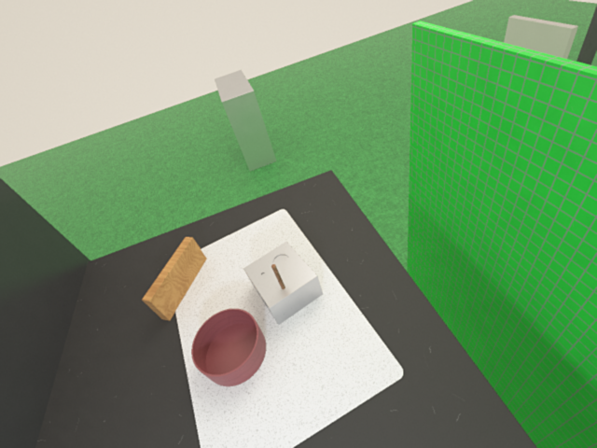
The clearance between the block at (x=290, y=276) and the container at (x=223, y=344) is 3 cm.
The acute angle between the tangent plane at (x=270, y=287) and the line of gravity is 90°.
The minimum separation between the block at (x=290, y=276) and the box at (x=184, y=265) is 16 cm.
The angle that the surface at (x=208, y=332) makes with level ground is 88°.
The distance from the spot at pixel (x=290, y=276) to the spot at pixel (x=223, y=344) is 19 cm.
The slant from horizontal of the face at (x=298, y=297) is 90°.
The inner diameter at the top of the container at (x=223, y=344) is 12 cm.
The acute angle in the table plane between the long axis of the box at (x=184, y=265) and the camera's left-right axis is 73°.
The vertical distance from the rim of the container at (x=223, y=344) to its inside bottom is 5 cm.
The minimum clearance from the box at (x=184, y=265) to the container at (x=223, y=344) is 12 cm.
